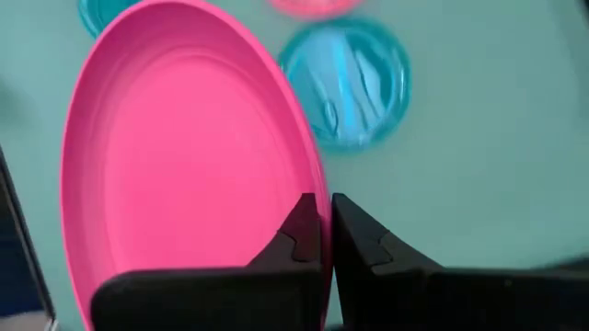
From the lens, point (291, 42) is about 36.0 centimeters away.
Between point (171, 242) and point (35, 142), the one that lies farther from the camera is point (35, 142).
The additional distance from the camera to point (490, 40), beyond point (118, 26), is 18.6 centimeters.
